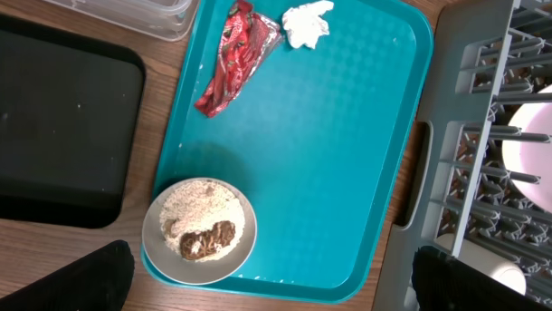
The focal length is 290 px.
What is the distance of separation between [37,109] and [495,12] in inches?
20.42

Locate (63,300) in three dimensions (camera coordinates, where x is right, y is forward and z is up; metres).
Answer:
(-0.048, 0.065, -0.032)

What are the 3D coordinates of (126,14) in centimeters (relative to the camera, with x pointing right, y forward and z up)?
(-15.2, 29.5, 14.4)

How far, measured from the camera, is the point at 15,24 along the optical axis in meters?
0.288

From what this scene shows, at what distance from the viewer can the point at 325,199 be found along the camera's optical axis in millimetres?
399

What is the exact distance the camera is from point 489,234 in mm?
449

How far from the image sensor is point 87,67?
0.310m

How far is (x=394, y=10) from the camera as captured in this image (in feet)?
1.259

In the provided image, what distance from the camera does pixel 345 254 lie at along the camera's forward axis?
1.370 feet

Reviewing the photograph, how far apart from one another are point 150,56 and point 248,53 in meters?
0.109

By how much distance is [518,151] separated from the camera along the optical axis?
1.353 ft

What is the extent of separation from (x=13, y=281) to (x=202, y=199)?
8.76 inches

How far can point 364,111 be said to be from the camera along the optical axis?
398mm

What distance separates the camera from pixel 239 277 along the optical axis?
0.381 metres

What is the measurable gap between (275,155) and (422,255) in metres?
0.287

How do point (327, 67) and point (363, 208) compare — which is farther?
point (363, 208)

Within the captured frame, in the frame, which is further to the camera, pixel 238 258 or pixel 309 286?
pixel 309 286

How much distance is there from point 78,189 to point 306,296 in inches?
12.28

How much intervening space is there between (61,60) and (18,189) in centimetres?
14.5

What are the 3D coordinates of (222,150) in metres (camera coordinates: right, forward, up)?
(-0.065, 0.357, 0.006)

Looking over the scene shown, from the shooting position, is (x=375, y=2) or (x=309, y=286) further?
(x=309, y=286)
